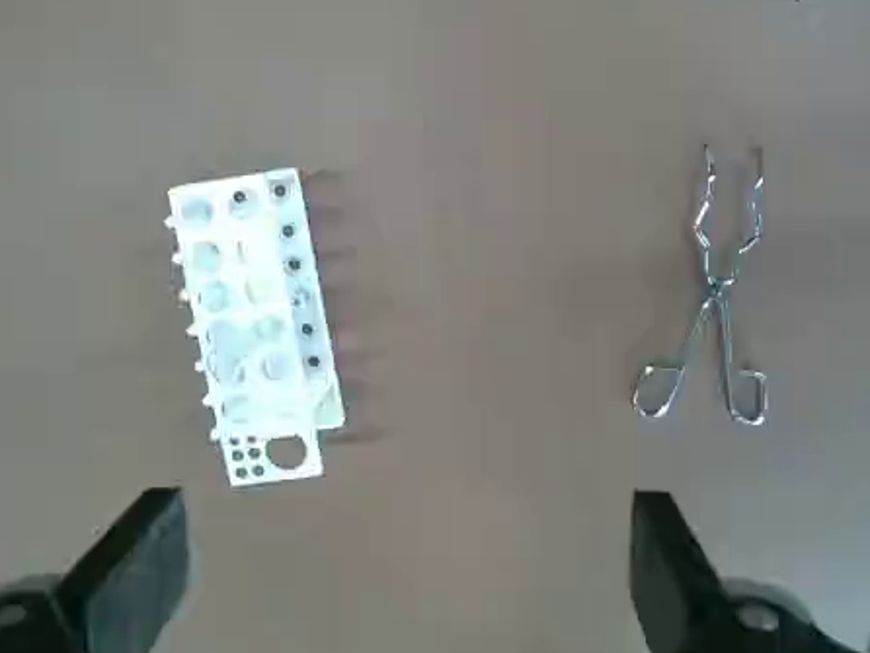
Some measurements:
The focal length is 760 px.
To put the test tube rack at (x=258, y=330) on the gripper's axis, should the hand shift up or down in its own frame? down
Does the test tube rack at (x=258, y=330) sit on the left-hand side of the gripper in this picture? yes
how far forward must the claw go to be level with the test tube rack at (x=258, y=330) 37.8 centimeters
